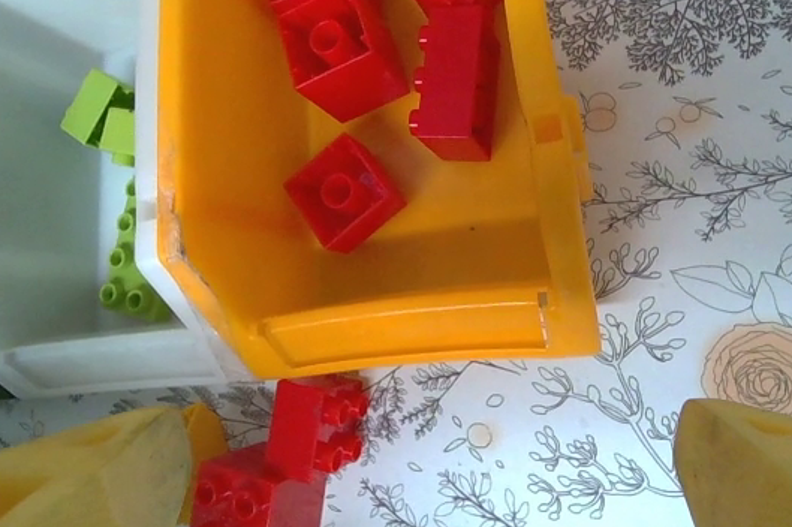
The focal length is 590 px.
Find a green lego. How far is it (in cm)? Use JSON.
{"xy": [102, 92], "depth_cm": 25.6}
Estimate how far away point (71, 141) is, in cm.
27.8
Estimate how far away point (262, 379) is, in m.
0.206
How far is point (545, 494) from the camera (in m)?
0.200
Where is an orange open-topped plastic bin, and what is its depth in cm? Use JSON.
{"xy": [229, 132], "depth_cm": 19.9}
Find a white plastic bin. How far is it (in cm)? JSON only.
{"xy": [42, 2], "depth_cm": 25.2}
